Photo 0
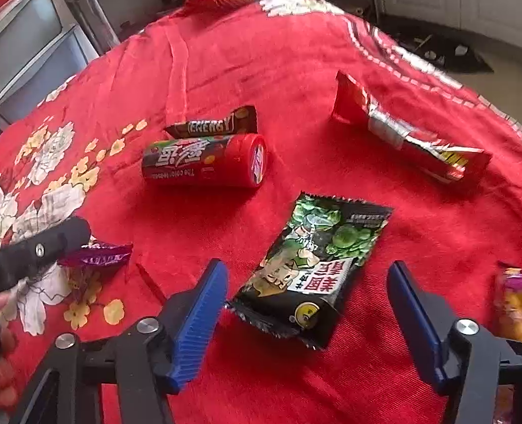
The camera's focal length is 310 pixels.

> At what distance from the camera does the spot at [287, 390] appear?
11.7 cm.
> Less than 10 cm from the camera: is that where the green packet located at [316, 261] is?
Nope.
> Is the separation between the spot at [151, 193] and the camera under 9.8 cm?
Nope.
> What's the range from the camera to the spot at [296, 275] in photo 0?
13.5 cm.
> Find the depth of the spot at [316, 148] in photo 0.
18.8 cm.
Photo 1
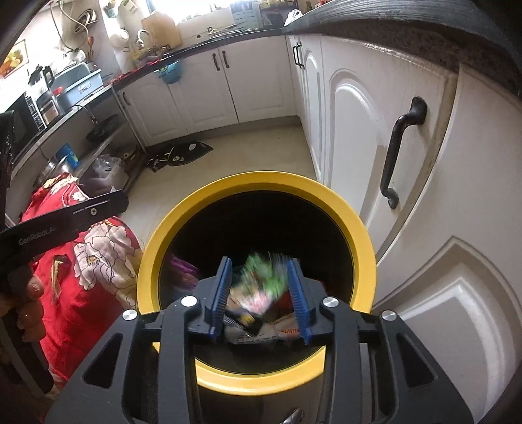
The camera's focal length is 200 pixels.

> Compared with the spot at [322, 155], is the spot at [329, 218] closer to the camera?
Yep.
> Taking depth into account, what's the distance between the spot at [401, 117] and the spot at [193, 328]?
19.3 cm.
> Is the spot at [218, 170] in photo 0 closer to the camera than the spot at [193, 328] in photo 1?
Nope.
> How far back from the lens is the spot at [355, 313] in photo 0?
12.6 cm.
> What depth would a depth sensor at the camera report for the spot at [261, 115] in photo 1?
128.5 cm.
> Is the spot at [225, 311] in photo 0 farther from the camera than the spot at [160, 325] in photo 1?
Yep.
